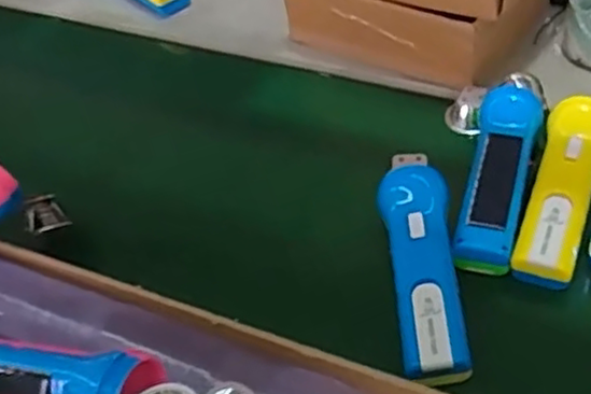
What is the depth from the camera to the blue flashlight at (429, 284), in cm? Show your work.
Edge pixels: (406, 155), (438, 385)
True size across the line of sight ~ 15.9 cm
Apparent size = sqrt((438 - 406)**2 + (385 - 155)**2) = 232 px
Focal length ~ 730 px
Distance = focal length * true size / apparent size = 730 * 15.9 / 232 = 50.0 cm
